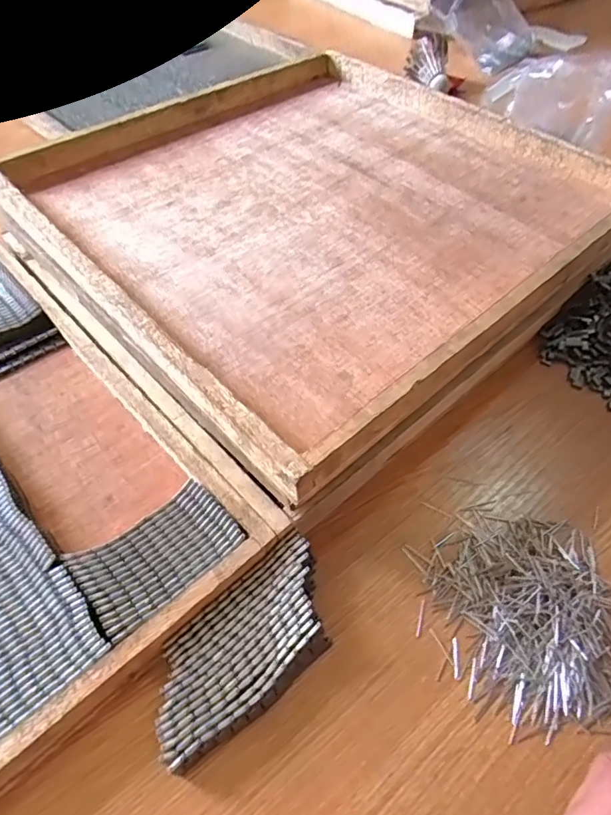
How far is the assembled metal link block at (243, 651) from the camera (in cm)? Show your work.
Edge pixels: (298, 533), (170, 771)
Physical size: about 14.2 cm
Size in pixels = sqrt((298 - 170)^2 + (771 - 533)^2) = 270 px
Focal length: about 500 px
Depth = focal length * physical size / size in pixels = 500 * 14.2 / 270 = 26.3 cm
